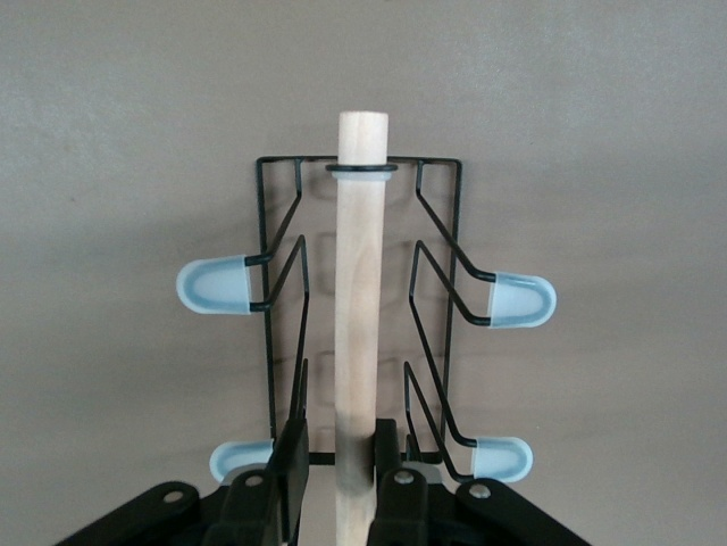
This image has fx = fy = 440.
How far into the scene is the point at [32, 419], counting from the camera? 33.3 centimeters
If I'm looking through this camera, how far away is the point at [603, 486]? 35.9 centimeters
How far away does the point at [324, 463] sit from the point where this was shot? 34.5 centimeters
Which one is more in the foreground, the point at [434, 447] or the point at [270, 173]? the point at [270, 173]
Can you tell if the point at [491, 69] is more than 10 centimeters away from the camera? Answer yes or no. yes
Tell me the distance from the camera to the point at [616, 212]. 29.9 centimeters
